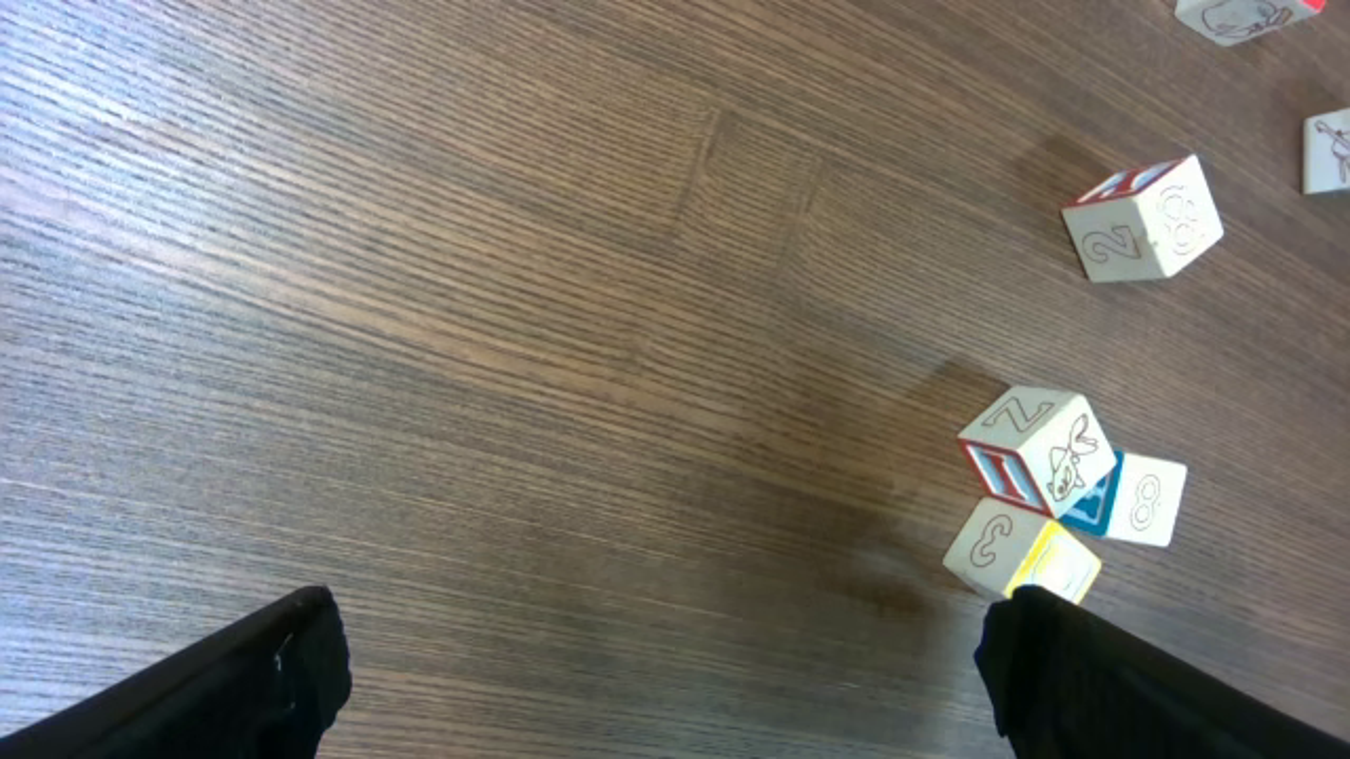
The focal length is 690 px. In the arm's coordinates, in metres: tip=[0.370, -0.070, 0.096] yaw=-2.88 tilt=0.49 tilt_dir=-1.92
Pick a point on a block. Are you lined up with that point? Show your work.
Block: pixel (1142, 222)
Going straight down, the gripper lands at: (565, 476)
Error right in the image: about 0.180 m
Error up in the image: about 0.079 m
Image right, in the arm's axes = (cos(yaw), sin(yaw)) = (cos(-2.88), sin(-2.88)) = (-0.966, -0.259)
Image up, in the arm's axes = (-sin(yaw), cos(yaw)) = (0.259, -0.966)
Move = error right * image right + error up * image up = 0.180 * (-0.966, -0.259) + 0.079 * (0.259, -0.966) = (-0.153, -0.123) m
Goal = tip + move = (0.370, -0.070) + (-0.153, -0.123) = (0.217, -0.193) m
Distance to move = sqrt((-0.153)^2 + (-0.123)^2) = 0.196 m
Lined up (within 0.02 m)? 0.196 >= 0.02, so no
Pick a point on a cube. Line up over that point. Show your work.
Cube: pixel (1034, 443)
Going straight down, the gripper lands at: (565, 476)
Error right in the image: about 0.140 m
Error up in the image: about 0.009 m
Image right, in the arm's axes = (cos(yaw), sin(yaw)) = (cos(-2.88), sin(-2.88)) = (-0.966, -0.259)
Image up, in the arm's axes = (-sin(yaw), cos(yaw)) = (0.259, -0.966)
Move = error right * image right + error up * image up = 0.140 * (-0.966, -0.259) + 0.009 * (0.259, -0.966) = (-0.133, -0.045) m
Goal = tip + move = (0.370, -0.070) + (-0.133, -0.045) = (0.237, -0.115) m
Distance to move = sqrt((-0.133)^2 + (-0.045)^2) = 0.140 m
Lined up before moving (within 0.02 m)? 0.140 >= 0.02, so no
